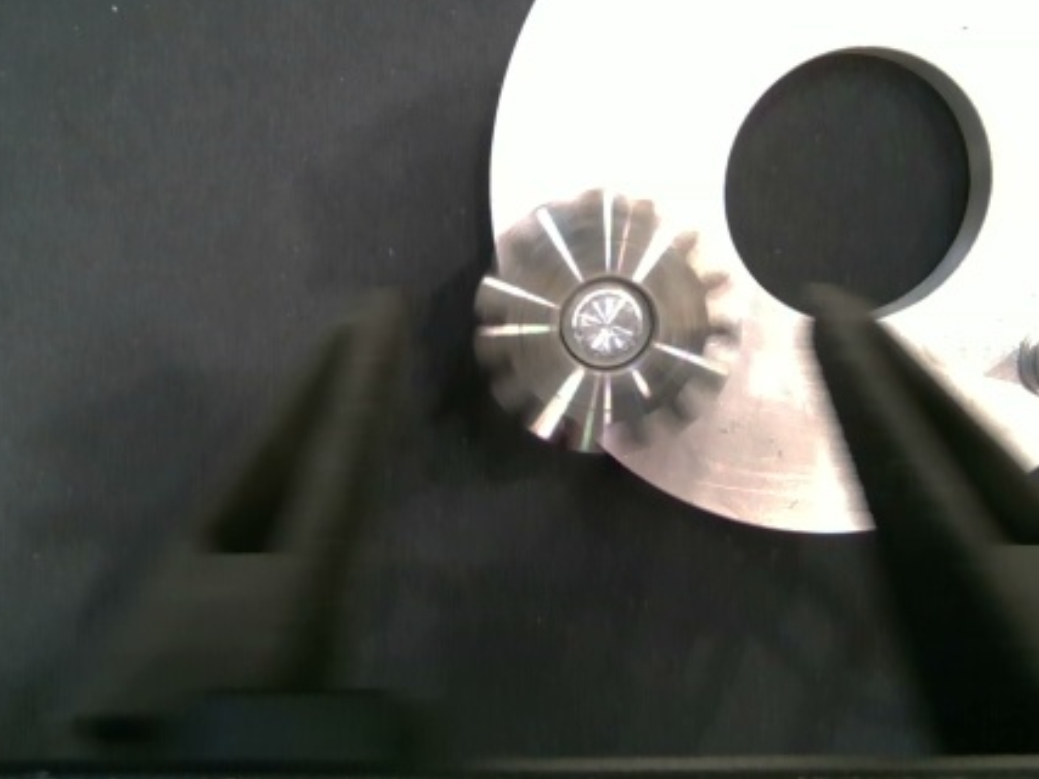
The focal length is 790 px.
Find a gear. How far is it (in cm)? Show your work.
Position in the image: (604, 329)
Endpoints: (479, 359), (723, 282)
Apparent size = √((723 − 479)² + (359 − 282)²) = 256 px
Actual size ≈ 3.8 cm
Depth = focal length × actual size / apparent size = 790 × 3.8 / 256 = 11.7 cm
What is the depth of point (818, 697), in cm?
17.3
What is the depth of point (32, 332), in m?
0.155
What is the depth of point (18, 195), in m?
0.149
